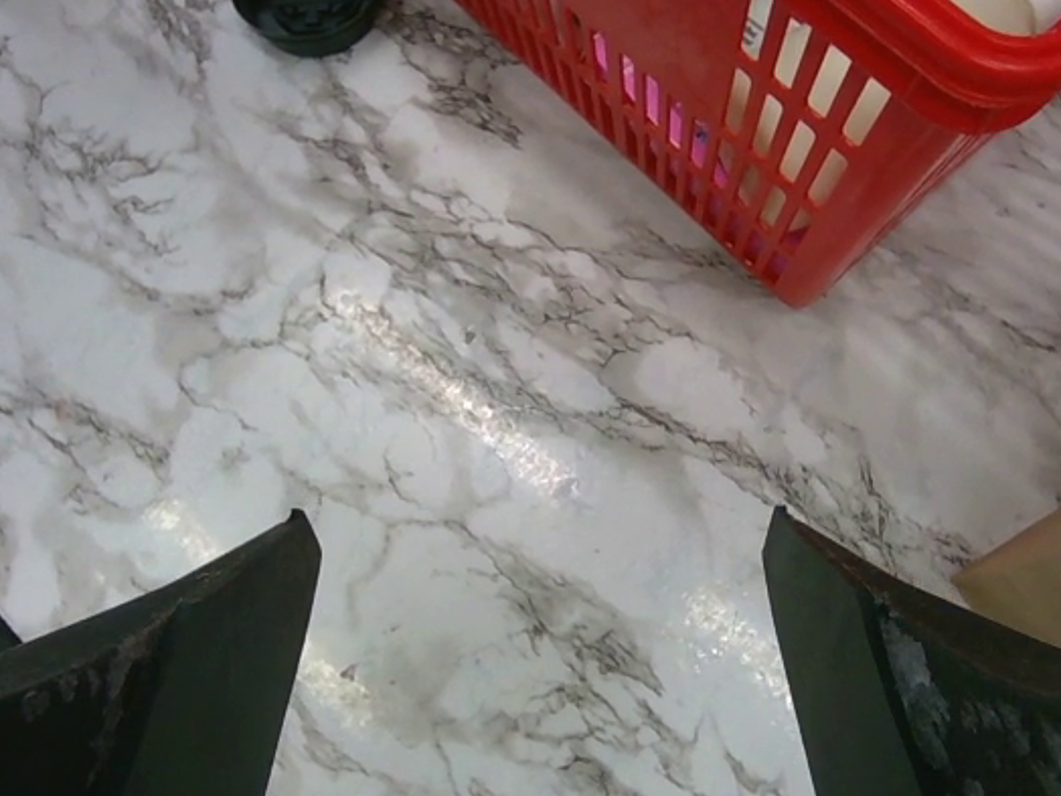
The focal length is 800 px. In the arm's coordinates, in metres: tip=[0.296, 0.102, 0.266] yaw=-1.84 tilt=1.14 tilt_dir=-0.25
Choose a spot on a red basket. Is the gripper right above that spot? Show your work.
Red basket: pixel (738, 128)
Going straight down, the gripper lands at: (583, 615)
Error right in the image ≈ 0.068 m
Error up in the image ≈ 0.181 m
Image right, in the arm's axes = (cos(yaw), sin(yaw)) = (cos(-1.84), sin(-1.84)) = (-0.266, -0.964)
Image up, in the arm's axes = (-sin(yaw), cos(yaw)) = (0.964, -0.266)
Move = error right × image right + error up × image up = 0.068 × (-0.266, -0.964) + 0.181 × (0.964, -0.266) = (0.156, -0.114) m
New position = tip + move = (0.296, 0.102) + (0.156, -0.114) = (0.452, -0.012) m
Distance to move = √(0.156² + (-0.114)²) = 0.193 m
Lined up (within 0.02 m)? 0.193 ≥ 0.02, so no
